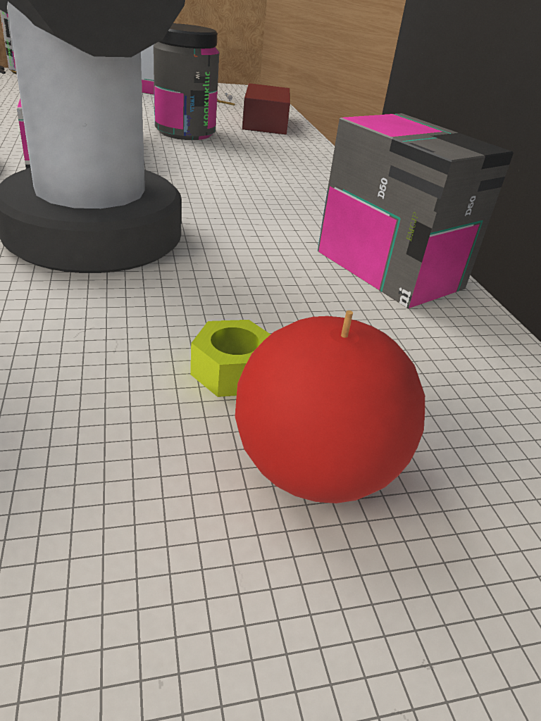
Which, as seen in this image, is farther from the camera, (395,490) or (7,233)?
(7,233)

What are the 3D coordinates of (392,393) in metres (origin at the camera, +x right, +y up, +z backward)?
(0.043, -0.012, -0.193)

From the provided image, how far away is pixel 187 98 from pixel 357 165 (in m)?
0.32

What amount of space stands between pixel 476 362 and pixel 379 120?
0.580 feet

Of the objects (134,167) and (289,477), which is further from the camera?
(134,167)

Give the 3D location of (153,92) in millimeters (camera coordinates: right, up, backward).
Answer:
(-168, 384, -794)

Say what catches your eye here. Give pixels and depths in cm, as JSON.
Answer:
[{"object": "nut", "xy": [220, 365], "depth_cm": 26.3}, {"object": "box", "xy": [409, 204], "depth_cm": 34.2}]

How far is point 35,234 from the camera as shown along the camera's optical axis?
13.52 inches

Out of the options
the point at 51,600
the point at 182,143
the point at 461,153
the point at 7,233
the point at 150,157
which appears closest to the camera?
the point at 51,600

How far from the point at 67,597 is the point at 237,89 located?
87.1 cm

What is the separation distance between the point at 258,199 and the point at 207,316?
0.681 ft

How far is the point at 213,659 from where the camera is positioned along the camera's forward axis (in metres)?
0.17

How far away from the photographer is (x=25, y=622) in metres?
0.18

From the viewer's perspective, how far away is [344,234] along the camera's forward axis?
39.5 centimetres

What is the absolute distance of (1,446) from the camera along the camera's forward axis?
0.23m

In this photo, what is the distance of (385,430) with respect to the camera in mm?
190

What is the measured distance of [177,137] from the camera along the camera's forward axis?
62.6cm

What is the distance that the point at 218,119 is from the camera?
2.370 feet
